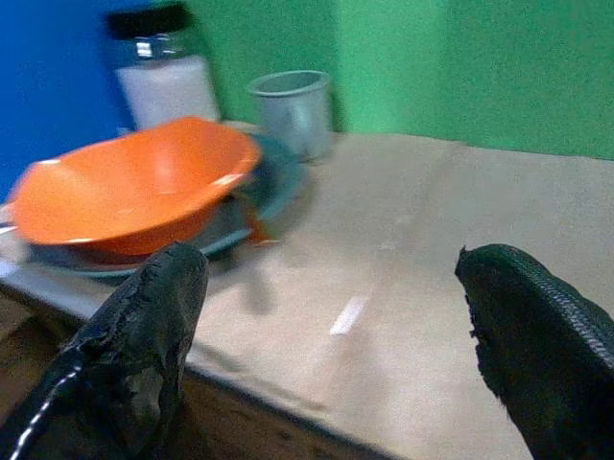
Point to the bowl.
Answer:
(134, 196)

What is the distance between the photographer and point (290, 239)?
309 millimetres

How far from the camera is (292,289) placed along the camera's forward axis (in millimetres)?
263

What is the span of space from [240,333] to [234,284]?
0.04 m

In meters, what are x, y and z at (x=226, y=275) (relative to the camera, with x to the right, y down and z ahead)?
(-0.058, 0.036, 0.280)

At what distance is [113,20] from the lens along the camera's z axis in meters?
0.44

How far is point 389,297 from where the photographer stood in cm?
24.9

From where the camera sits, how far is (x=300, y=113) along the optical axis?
0.39 meters

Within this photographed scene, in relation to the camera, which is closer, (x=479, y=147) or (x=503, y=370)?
(x=503, y=370)

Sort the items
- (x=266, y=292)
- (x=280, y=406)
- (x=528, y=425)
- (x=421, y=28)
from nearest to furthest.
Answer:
(x=528, y=425) → (x=280, y=406) → (x=266, y=292) → (x=421, y=28)

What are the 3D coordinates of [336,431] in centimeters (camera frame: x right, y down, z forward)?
(1.4, 9.8, 18.5)

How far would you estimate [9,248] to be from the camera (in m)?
0.35

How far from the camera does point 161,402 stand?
69mm

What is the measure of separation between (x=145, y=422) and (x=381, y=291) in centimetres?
20.4

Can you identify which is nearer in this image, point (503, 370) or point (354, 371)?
point (503, 370)

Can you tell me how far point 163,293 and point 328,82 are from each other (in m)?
0.43

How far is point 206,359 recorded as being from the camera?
223mm

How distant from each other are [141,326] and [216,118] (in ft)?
1.58
